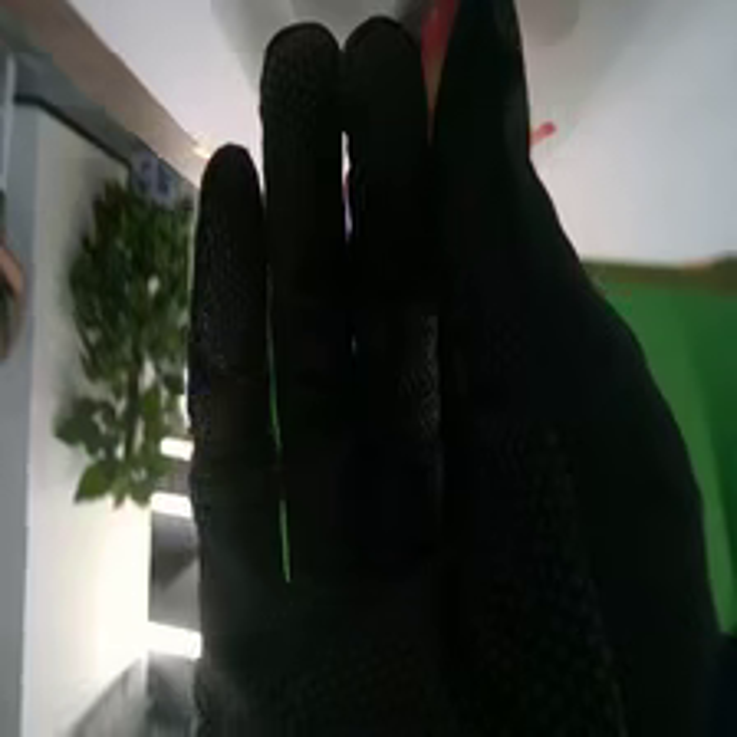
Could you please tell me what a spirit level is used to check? Whether a surface is level or plumb
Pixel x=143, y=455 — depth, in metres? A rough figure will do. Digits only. 2.6
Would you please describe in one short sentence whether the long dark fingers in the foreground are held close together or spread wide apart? The dark fingers are held close together, with only narrow gaps between them.
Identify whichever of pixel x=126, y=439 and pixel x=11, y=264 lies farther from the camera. pixel x=126, y=439
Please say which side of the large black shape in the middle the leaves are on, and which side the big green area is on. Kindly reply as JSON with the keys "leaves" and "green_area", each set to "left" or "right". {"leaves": "left", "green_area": "right"}
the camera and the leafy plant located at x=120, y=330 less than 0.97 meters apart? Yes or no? No.
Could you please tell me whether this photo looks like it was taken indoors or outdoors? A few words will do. Indoors, in a lit room
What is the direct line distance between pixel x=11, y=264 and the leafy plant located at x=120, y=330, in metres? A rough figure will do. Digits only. 0.5
